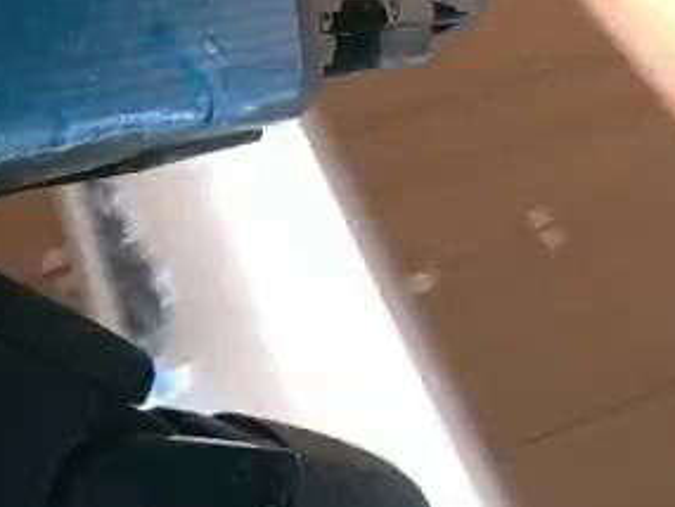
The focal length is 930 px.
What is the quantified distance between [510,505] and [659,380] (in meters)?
0.40

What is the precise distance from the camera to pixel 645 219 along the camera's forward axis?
2.10 meters

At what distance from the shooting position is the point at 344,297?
235.4 centimetres

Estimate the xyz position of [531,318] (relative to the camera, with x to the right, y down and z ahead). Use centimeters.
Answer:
(41.4, 14.1, 198.9)

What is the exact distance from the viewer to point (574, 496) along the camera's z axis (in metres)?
1.74

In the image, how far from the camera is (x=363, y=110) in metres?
2.43

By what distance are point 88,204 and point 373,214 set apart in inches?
34.57

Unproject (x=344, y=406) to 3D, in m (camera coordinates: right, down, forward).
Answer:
(0.016, 0.363, 2.187)

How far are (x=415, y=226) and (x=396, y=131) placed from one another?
30.9cm

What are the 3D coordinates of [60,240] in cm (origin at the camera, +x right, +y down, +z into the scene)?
(-70.1, -3.1, 234.6)

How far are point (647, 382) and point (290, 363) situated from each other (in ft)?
2.81

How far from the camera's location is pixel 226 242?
259.6cm

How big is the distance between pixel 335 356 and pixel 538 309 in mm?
532

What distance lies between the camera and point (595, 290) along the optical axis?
200.3 cm

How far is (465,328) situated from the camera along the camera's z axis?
200.1cm

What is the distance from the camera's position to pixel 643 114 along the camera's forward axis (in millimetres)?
2279

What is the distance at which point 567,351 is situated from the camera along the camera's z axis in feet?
6.32

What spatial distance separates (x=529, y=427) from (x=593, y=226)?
52.1 centimetres
